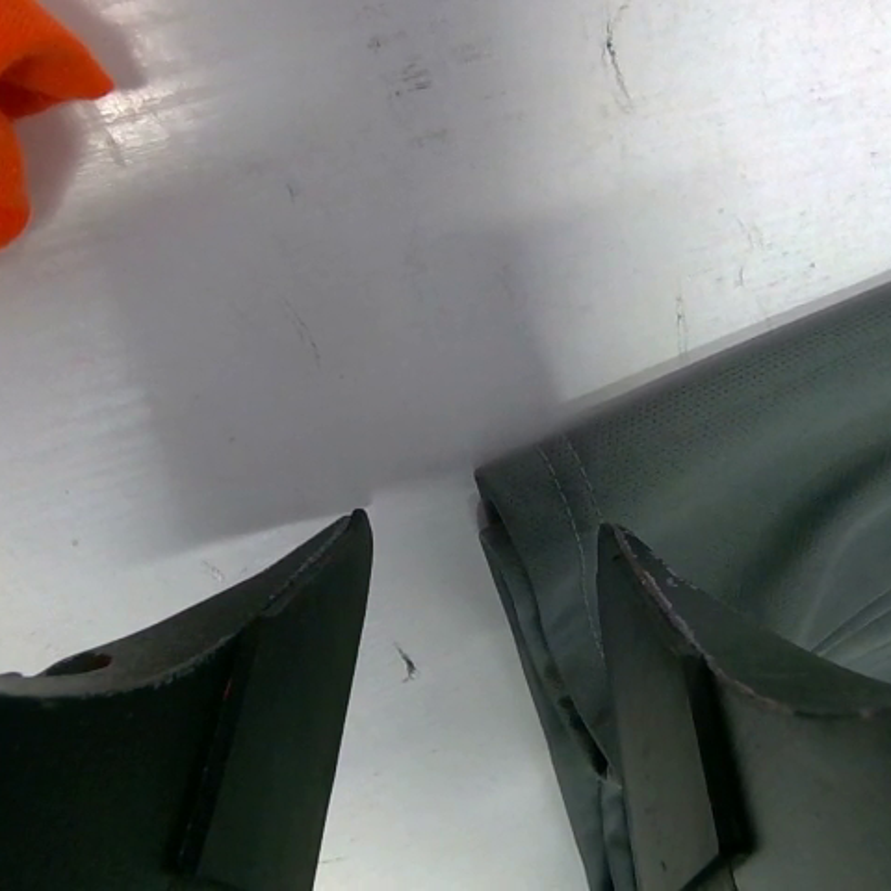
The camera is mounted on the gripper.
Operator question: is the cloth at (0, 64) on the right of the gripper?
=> No
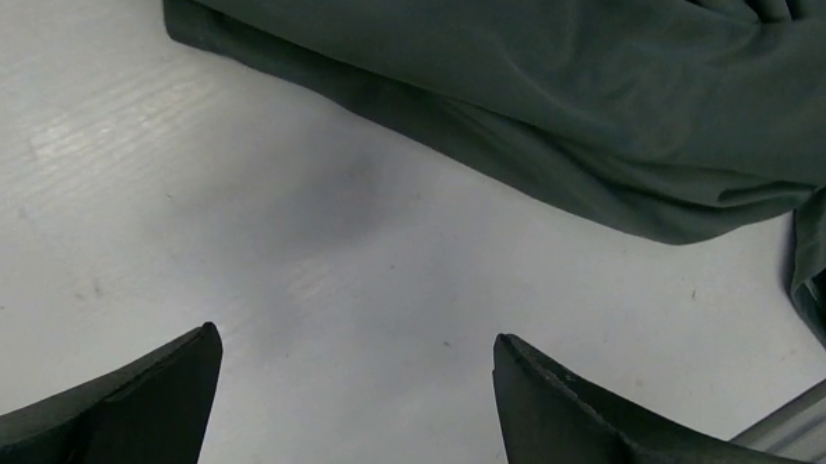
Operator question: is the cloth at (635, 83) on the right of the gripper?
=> Yes
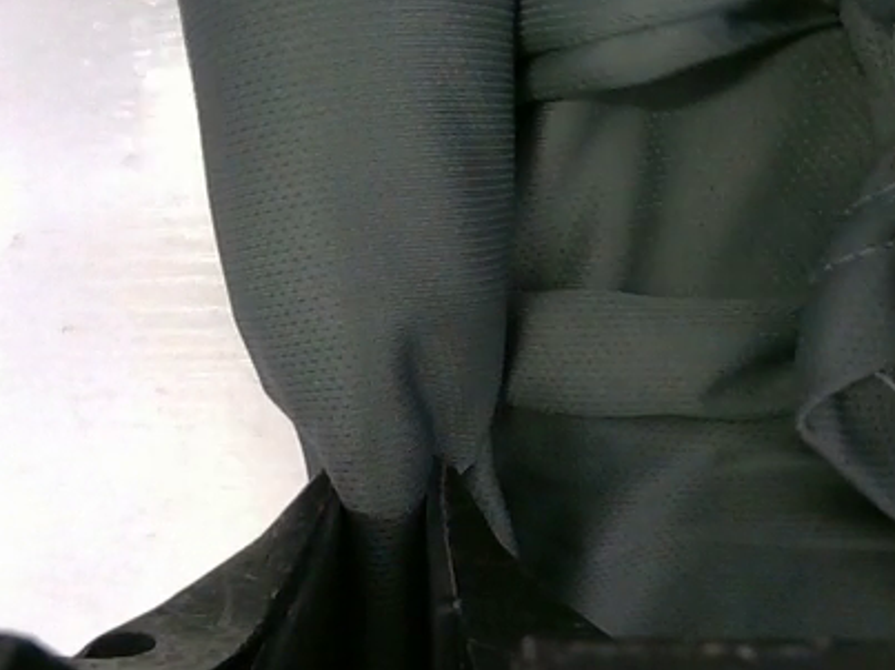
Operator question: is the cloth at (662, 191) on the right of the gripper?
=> Yes
